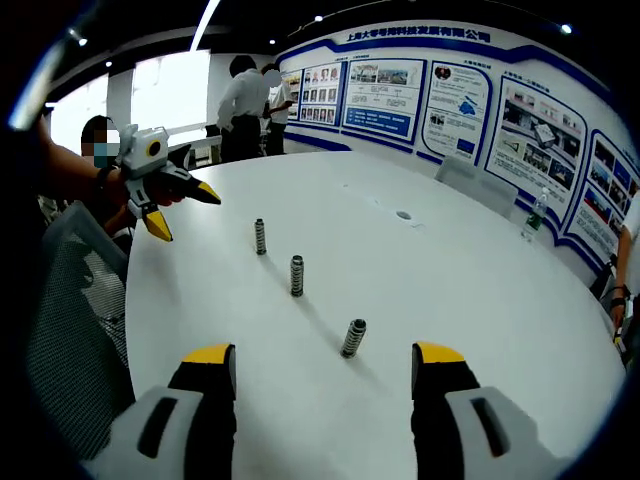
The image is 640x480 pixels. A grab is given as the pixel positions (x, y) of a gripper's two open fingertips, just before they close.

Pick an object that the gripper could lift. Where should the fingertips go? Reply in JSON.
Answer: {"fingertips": [[287, 284], [306, 271]]}

